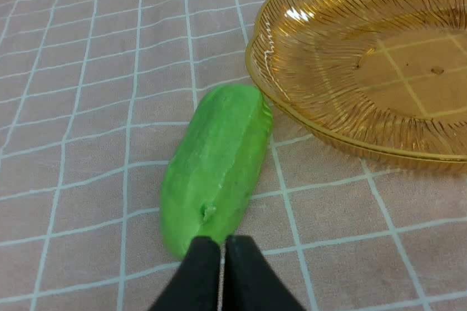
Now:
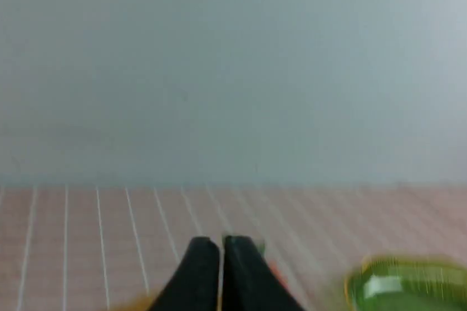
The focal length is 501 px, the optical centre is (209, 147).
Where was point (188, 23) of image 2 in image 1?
out of view
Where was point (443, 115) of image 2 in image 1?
out of view
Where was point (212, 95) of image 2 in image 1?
out of view
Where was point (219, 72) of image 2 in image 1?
out of view
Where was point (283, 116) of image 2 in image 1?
out of view
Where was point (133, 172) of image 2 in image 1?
out of view
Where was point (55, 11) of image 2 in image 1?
out of view
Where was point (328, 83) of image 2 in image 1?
out of view
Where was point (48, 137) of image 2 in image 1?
out of view
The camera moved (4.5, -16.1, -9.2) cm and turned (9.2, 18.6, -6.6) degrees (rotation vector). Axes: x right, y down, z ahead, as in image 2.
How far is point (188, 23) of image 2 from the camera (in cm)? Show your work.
Match in image 1: out of view, so can't triangulate
Estimated depth: about 52.7 cm
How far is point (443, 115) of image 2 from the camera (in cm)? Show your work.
Match in image 1: out of view, so can't triangulate
Estimated depth: about 66.6 cm
